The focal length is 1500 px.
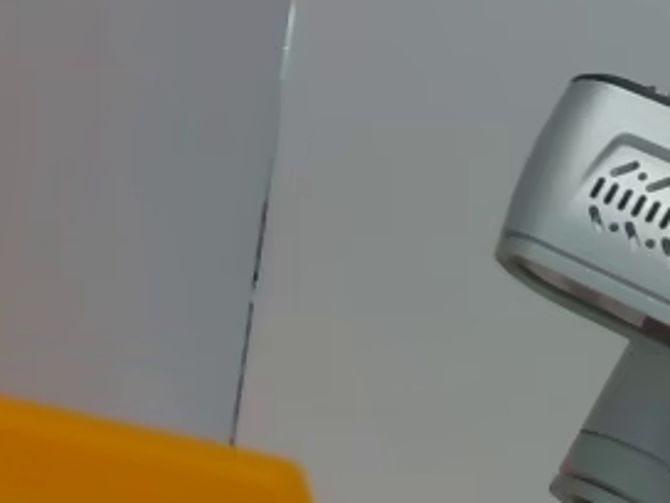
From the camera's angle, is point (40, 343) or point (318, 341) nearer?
point (40, 343)

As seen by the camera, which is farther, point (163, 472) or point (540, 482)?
point (540, 482)

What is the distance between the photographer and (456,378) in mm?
868

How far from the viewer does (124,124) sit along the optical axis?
2.551 feet

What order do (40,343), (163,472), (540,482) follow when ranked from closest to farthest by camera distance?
(163,472), (40,343), (540,482)

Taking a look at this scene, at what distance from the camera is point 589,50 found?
840 mm

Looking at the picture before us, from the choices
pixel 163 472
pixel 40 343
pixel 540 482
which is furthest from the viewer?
pixel 540 482

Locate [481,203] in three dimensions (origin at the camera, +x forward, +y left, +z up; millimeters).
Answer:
(865, -84, 28)

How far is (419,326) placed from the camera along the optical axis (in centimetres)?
87.8

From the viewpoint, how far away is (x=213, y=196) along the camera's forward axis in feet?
2.845

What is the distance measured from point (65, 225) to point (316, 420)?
0.227m

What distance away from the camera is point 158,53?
79.5 centimetres

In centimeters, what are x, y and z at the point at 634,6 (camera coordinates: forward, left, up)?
(83.1, -16.7, 13.8)

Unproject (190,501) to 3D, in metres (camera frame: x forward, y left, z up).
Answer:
(0.584, 0.055, -0.096)

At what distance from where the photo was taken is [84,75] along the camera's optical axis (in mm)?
741

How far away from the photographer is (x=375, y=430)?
88.7 cm

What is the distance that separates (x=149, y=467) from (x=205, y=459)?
0.083 feet

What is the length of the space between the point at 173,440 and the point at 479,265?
31.8 cm

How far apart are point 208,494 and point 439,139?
351 mm

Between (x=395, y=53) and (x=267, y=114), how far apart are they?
86 millimetres

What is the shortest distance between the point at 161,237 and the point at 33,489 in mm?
234

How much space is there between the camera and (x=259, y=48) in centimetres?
88.6

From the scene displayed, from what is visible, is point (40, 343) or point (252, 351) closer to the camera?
point (40, 343)
